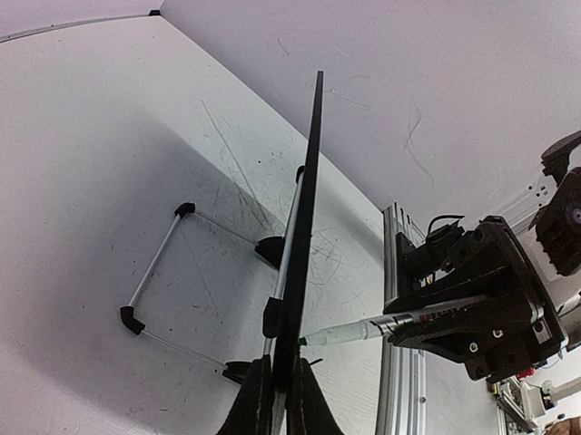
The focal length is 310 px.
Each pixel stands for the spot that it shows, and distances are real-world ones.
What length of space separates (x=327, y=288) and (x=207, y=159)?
0.241m

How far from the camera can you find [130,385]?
0.192 meters

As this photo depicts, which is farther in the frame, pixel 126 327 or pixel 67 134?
pixel 67 134

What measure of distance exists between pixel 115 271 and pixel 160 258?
0.158 feet

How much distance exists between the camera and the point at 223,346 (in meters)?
0.268

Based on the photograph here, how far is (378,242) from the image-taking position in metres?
0.613

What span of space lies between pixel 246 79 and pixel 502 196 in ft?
2.229

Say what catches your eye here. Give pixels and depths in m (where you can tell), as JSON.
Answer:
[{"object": "wire stand", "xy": [154, 262]}, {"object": "marker", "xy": [364, 331], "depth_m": 0.130}]

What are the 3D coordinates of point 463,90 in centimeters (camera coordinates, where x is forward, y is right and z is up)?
(54.2, 38.2, 25.8)

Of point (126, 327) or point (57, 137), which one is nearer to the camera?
point (126, 327)

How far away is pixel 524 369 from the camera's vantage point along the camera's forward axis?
0.430 feet

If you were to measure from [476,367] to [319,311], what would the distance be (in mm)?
242

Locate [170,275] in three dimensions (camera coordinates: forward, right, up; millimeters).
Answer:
(275, -106, -59)

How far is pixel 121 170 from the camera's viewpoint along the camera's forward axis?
0.298 meters

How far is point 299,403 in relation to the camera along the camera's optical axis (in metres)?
0.068

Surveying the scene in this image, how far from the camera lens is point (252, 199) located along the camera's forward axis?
0.421 metres

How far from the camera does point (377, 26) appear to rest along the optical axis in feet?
1.716
